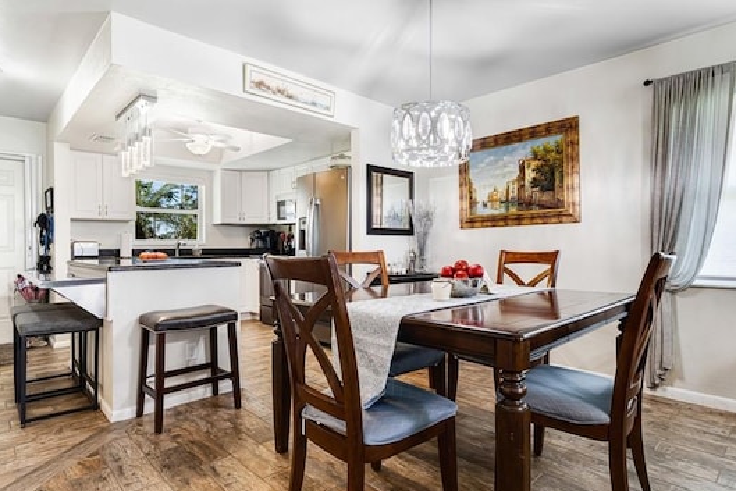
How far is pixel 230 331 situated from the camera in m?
2.66

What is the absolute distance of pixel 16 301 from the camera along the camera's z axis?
459 cm

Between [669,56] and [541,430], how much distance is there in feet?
9.05

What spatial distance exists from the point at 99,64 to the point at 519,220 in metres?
3.45

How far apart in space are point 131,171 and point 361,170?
195 centimetres

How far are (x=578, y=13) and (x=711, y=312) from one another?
218 centimetres

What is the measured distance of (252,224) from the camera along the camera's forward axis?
6.53m

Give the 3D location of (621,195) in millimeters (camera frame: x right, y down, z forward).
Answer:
(1986, -391, 2946)

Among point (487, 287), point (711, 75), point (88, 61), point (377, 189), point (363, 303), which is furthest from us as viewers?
point (377, 189)

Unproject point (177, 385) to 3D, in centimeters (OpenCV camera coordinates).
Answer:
(-123, 91, 261)

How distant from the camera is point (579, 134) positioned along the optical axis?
3179mm

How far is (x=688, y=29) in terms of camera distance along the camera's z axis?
2.57 meters

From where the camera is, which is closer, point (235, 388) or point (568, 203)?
point (235, 388)

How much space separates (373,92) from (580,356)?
3032 mm

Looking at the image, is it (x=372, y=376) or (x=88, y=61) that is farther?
(x=88, y=61)

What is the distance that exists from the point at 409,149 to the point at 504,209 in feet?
5.15

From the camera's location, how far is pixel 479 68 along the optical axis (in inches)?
129

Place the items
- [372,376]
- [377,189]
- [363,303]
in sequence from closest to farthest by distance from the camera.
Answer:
1. [372,376]
2. [363,303]
3. [377,189]

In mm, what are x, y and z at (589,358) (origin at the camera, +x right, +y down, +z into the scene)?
(1838, 935, 3118)

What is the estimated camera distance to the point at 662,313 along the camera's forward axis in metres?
2.65

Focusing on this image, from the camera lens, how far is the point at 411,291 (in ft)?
7.26

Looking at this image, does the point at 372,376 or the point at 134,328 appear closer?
the point at 372,376

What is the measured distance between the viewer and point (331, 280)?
1187 millimetres
